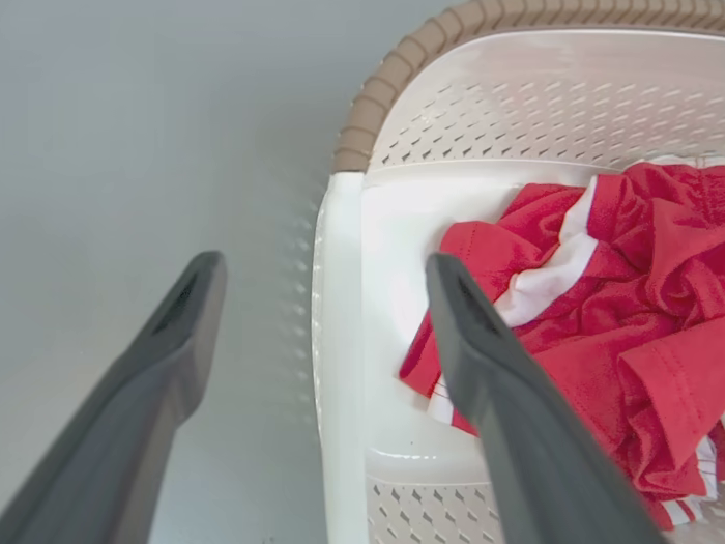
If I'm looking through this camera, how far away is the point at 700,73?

21.9 centimetres

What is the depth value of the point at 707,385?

21.9 centimetres

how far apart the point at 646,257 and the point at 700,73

8.5 centimetres

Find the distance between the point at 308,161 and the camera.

28.0 centimetres

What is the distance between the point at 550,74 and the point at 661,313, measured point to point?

11.9 centimetres

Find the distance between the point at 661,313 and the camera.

24.3 centimetres

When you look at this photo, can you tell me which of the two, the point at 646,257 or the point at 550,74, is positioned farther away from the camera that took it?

The point at 646,257

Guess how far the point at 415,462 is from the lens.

29.9 centimetres

